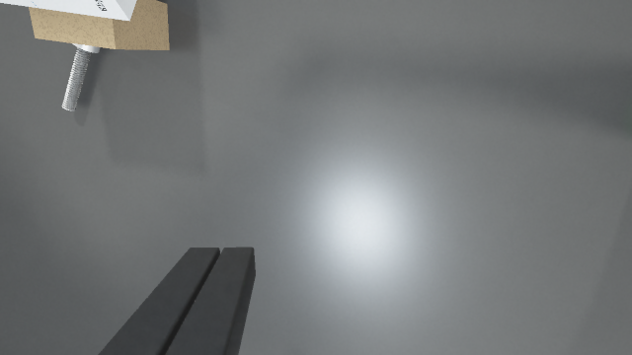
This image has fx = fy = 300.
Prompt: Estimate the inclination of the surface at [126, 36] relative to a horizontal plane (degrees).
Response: 90

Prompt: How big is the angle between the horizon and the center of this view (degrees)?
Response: 68

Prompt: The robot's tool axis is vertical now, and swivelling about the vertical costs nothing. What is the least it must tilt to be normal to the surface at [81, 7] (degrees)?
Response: 52

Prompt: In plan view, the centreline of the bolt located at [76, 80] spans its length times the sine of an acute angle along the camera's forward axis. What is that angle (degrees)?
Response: 59

